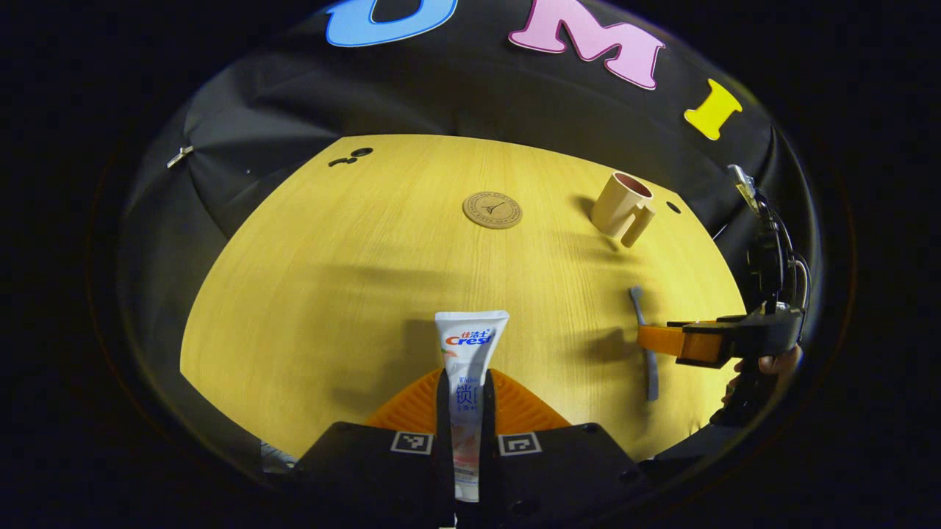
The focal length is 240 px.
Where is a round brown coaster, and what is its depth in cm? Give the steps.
Pixel: (492, 209)
Opposite edges: (462, 204), (521, 215)
Size in the image = sqrt((521 - 462)^2 + (215 - 204)^2) = 60 px
Real size ≈ 8.8 cm
Distance from the camera = focal length * real size / size in the image = 240 * 8.8 / 60 = 35.2 cm
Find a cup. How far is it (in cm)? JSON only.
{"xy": [622, 204], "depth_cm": 27.5}
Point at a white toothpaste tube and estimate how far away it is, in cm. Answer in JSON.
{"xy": [467, 353], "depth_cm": 13.2}
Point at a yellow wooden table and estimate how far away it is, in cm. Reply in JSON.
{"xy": [331, 280], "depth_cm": 22.6}
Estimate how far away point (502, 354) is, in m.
0.203
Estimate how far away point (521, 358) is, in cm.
20.2
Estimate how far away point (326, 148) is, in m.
0.440
